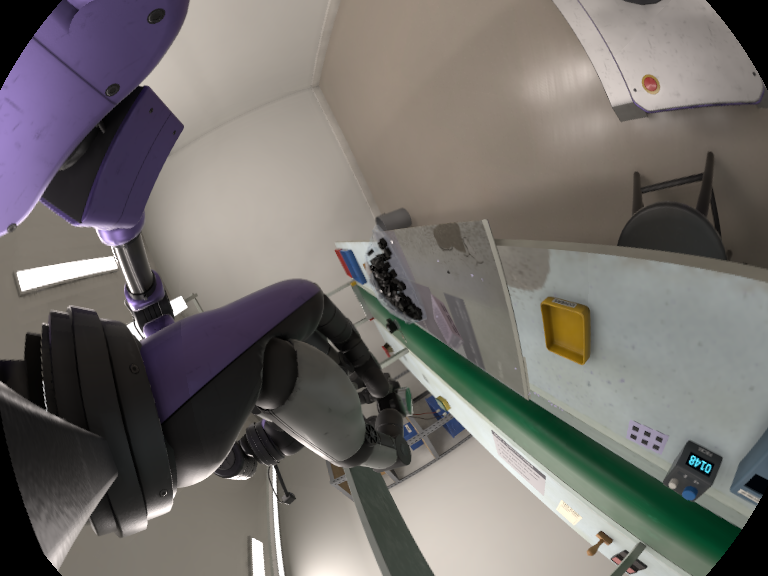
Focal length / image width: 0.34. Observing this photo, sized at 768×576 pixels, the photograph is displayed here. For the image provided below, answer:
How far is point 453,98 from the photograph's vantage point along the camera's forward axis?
42.79 inches

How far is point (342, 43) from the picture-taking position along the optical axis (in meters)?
1.52

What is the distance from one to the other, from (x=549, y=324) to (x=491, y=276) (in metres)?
0.14

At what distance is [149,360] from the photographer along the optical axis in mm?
62

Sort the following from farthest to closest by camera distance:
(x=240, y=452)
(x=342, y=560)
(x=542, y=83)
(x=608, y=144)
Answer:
(x=342, y=560) > (x=542, y=83) > (x=608, y=144) > (x=240, y=452)

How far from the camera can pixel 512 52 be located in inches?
25.23

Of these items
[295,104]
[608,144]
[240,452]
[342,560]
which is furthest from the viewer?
[295,104]

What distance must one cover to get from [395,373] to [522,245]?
335.4 cm

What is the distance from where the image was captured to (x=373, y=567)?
3.781 feet

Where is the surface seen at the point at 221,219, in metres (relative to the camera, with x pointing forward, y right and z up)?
(2.423, -1.795, 0.757)

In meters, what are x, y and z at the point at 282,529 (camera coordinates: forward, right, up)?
(1.647, -1.007, -2.396)

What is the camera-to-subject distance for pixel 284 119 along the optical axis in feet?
7.97

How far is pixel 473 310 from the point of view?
545 millimetres

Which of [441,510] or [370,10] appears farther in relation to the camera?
[441,510]

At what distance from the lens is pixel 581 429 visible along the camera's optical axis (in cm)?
33.7

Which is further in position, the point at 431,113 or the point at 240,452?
the point at 431,113

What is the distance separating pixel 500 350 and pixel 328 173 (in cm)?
278.6

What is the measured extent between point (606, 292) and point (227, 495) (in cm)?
265.9

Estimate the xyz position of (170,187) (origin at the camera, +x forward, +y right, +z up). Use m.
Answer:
(2.124, -2.452, 1.154)

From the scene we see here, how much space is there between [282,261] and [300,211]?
0.59 metres

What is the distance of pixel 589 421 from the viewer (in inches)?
12.24

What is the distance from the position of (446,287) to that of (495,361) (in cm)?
21.4

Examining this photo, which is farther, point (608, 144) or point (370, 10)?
point (370, 10)
